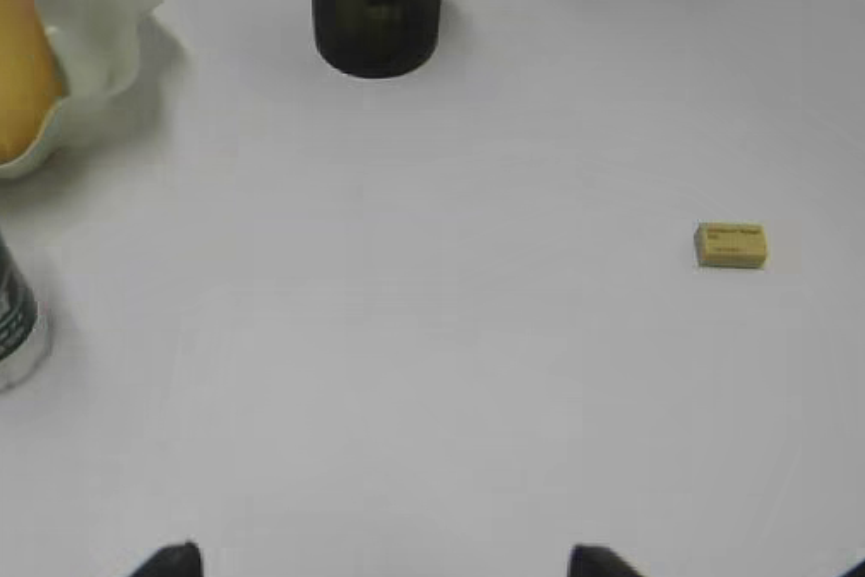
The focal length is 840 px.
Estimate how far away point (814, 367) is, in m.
0.412
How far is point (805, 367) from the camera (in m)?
0.412
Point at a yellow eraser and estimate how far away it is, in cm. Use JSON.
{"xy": [727, 243], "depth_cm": 43.5}
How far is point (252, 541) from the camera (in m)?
0.367
